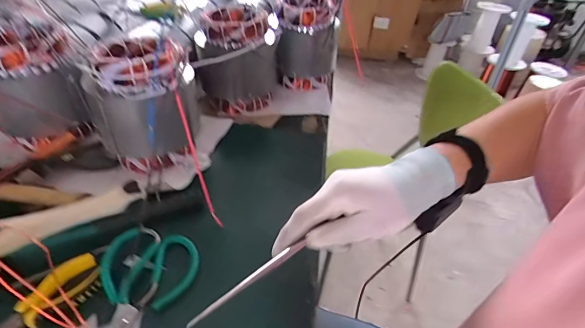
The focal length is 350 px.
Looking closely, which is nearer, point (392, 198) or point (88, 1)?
point (392, 198)

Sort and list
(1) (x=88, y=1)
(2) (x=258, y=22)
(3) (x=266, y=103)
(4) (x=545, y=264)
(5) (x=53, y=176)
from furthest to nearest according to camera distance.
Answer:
1. (1) (x=88, y=1)
2. (3) (x=266, y=103)
3. (2) (x=258, y=22)
4. (5) (x=53, y=176)
5. (4) (x=545, y=264)

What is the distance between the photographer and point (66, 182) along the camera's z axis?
1.735 feet

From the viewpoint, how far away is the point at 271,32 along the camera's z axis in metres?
0.758

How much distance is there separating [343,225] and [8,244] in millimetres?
373

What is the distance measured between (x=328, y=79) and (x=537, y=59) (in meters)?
1.898

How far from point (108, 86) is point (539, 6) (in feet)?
7.182

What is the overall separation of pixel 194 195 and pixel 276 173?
27.2cm

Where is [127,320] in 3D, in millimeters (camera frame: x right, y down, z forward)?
(-180, 171, 378)

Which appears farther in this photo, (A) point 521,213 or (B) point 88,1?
(A) point 521,213

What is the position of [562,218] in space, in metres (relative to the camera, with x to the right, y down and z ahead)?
(0.202, 0.041, 0.262)

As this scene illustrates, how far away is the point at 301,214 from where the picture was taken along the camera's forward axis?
310 mm

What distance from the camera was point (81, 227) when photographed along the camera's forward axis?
1.431ft

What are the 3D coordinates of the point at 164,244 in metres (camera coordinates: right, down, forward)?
(-0.167, 0.105, 0.454)

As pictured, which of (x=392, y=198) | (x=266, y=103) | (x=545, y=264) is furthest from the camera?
(x=266, y=103)

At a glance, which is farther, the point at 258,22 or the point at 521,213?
the point at 521,213

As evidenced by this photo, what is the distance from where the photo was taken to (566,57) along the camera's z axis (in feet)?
7.214

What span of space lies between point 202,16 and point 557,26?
2277 millimetres

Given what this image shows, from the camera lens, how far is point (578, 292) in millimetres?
214

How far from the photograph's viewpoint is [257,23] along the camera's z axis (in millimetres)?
674

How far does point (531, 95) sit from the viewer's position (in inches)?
15.00

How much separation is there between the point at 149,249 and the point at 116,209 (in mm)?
67

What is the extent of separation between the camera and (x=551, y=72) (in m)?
2.212
